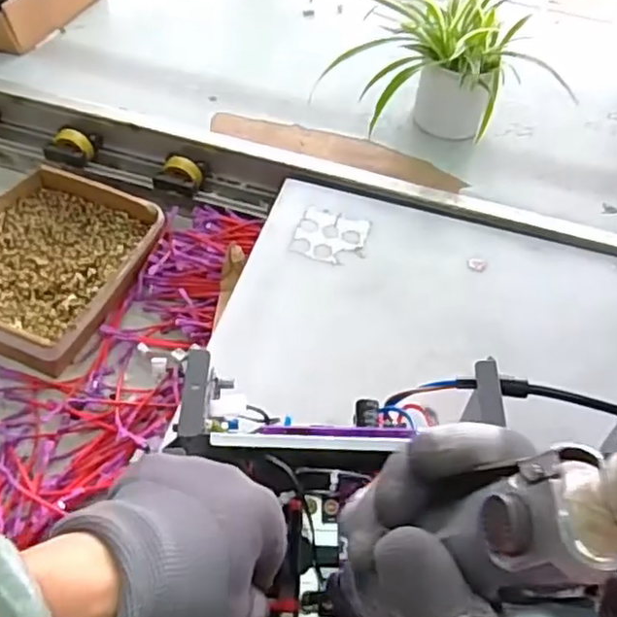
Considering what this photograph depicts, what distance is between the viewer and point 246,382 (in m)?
0.600

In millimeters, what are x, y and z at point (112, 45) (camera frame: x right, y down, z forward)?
(-283, -380, 922)

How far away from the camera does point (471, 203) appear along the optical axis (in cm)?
73.7

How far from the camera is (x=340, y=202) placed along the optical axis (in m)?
0.742

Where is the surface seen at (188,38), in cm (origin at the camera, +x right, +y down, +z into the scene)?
(-17.9, -40.2, 94.6)

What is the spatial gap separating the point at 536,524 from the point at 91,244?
64.4 centimetres

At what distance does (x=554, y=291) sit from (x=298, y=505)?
39.6cm

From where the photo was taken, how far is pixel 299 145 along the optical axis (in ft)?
2.595

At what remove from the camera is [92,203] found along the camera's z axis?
783 millimetres

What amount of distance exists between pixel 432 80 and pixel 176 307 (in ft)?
1.310

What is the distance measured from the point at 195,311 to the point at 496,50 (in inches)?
18.19

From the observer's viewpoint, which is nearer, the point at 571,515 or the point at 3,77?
the point at 571,515

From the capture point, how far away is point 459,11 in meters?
0.761

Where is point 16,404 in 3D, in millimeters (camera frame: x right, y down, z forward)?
(-289, 94, 665)

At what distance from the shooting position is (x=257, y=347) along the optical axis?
62.5 cm

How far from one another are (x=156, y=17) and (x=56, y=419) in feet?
2.072

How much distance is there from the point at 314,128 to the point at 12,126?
0.404m

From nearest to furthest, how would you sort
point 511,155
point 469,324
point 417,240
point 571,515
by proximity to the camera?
point 571,515 → point 469,324 → point 417,240 → point 511,155

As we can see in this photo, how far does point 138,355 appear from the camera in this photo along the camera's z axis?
694mm

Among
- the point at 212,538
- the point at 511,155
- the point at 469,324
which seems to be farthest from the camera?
the point at 511,155

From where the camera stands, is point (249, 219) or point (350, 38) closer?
point (249, 219)

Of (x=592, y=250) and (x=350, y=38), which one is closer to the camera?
(x=592, y=250)

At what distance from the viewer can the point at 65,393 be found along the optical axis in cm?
66.8
